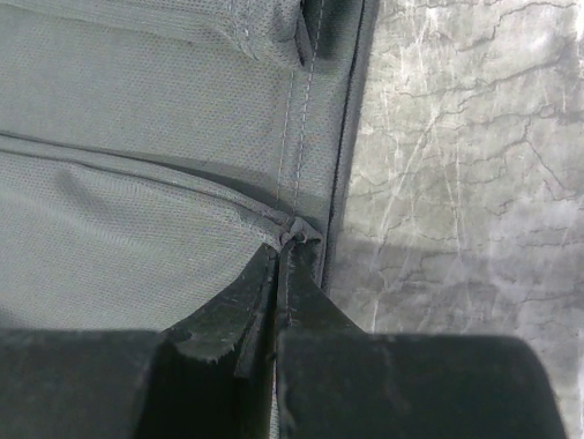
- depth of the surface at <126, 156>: 16.9 centimeters
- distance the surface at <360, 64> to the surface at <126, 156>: 9.2 centimeters
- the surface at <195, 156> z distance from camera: 16.0 centimeters
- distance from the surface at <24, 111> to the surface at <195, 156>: 7.6 centimeters
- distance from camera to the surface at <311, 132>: 14.5 centimeters
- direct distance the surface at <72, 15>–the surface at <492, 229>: 15.9 centimeters
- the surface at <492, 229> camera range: 14.1 centimeters
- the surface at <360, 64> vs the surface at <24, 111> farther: The surface at <24, 111>
